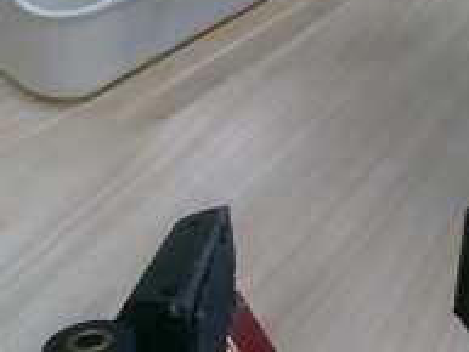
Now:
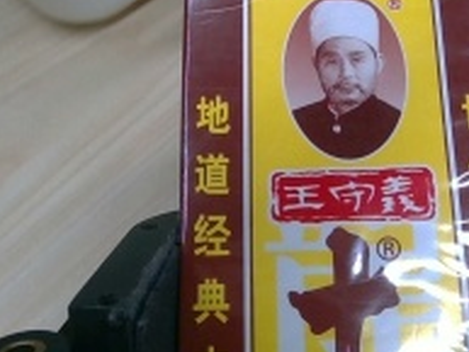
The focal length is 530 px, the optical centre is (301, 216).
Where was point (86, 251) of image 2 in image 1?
[80, 308]
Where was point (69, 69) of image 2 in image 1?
[48, 139]
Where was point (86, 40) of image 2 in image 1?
[63, 113]
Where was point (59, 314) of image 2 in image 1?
out of view
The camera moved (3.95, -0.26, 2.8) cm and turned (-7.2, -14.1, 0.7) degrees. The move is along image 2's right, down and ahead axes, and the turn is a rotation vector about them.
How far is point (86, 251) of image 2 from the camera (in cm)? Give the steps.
In image 1: (80, 308)
Lens distortion: small
With the camera's turn undone = (80, 308) rotated by (7.2, 14.1, -0.7) degrees = (224, 238)
Shift in x = 224 − 86 = 138 px
Pixels from centre = 224 − 301 = -77 px
Depth = (focal length × move right − pixels from centre × move ahead) ÷ shift = (530 × 3.95 − (-77) × 2.8) ÷ 138 = (2093.5 − (-215.6)) ÷ 138 = 2309.1 ÷ 138 = 16.7 cm
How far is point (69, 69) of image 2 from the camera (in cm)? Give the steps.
In image 1: (48, 139)
Lens distortion: small
With the camera's turn undone = (48, 139) rotated by (7.2, 14.1, -0.7) degrees = (189, 80)
Shift in x = 189 − 69 = 120 px
Pixels from centre = 189 − 301 = -112 px
Depth = (focal length × move right − pixels from centre × move ahead) ÷ shift = (530 × 3.95 − (-112) × 2.8) ÷ 120 = (2093.5 − (-313.6)) ÷ 120 = 2407.1 ÷ 120 = 20.1 cm
